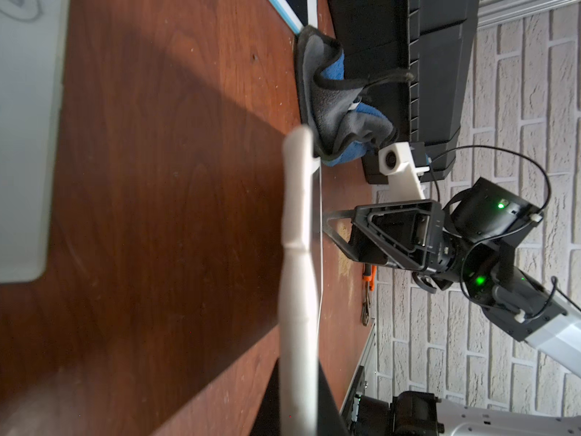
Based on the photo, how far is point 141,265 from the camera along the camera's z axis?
0.109m

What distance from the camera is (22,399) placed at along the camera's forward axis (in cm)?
7.6

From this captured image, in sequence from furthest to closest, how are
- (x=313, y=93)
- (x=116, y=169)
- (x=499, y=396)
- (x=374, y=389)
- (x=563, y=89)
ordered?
(x=374, y=389) > (x=499, y=396) > (x=563, y=89) > (x=313, y=93) > (x=116, y=169)

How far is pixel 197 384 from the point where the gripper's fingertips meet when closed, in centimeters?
7.6

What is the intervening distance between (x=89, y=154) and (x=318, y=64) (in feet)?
0.795

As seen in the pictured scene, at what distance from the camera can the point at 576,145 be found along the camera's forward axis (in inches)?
20.28

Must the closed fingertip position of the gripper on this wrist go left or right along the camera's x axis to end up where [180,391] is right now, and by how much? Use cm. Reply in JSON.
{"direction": "left", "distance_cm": 5.9}

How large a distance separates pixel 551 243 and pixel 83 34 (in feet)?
2.664

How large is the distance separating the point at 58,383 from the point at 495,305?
1.261ft

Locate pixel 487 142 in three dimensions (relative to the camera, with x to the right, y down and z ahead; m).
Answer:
(0.481, -0.173, 0.585)

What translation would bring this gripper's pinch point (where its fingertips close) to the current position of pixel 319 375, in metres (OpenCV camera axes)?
(0.006, -0.005, -0.016)

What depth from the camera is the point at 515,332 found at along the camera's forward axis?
0.940 ft

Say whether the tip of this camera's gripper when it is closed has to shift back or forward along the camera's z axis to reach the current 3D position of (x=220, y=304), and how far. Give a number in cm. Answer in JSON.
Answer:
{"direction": "forward", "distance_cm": 5.7}

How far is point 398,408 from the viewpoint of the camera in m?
0.398

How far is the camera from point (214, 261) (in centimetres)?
14.7

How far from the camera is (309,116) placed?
261mm

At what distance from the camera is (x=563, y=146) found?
0.523 metres

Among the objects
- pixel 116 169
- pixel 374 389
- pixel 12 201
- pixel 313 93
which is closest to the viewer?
pixel 12 201

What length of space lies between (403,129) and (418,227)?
0.261m

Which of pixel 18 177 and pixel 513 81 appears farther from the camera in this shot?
pixel 513 81

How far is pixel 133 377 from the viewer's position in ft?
0.345

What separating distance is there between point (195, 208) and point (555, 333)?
0.411 m

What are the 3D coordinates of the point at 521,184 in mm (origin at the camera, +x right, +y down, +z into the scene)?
(544, -74, 559)

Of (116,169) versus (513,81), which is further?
(513,81)

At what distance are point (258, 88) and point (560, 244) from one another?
28.89 inches

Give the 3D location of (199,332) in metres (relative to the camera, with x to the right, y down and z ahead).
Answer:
(-0.050, 0.060, 0.136)

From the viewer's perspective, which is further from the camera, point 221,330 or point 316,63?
point 316,63
